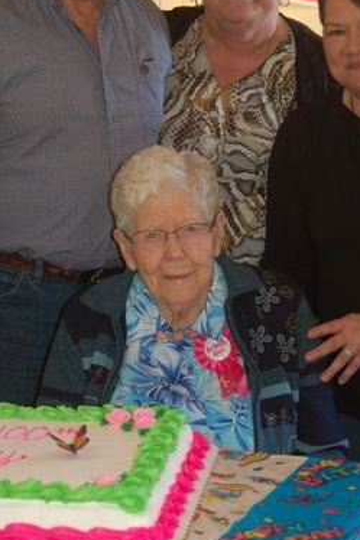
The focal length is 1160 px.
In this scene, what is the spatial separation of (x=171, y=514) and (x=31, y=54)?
1.22m

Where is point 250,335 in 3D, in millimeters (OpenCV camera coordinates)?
(117, 109, 1912)

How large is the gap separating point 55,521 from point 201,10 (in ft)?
5.35

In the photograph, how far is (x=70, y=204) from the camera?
2293mm

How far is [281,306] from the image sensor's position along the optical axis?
196 centimetres

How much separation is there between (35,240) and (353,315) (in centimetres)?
67

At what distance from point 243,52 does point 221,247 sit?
57 cm

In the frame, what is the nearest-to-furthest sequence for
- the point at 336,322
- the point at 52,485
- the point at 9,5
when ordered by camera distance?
the point at 52,485 < the point at 336,322 < the point at 9,5

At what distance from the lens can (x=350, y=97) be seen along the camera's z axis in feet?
7.04

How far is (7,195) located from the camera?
7.44 ft

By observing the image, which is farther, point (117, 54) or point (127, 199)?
point (117, 54)

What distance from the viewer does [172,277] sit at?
1.94m

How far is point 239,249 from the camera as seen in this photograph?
2390 millimetres

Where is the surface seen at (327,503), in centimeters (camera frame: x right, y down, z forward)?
(18, 28, 140)

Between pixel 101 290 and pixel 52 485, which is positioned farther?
pixel 101 290

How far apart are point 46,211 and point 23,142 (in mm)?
142

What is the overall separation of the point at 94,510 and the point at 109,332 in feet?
2.29

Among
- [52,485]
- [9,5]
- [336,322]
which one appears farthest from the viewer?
[9,5]

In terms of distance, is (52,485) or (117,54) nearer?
(52,485)

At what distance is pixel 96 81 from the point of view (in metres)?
2.35

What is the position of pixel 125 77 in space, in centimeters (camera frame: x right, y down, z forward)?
(-11, -40, 239)

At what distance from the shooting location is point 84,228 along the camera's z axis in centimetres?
231

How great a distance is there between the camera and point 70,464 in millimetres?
1373
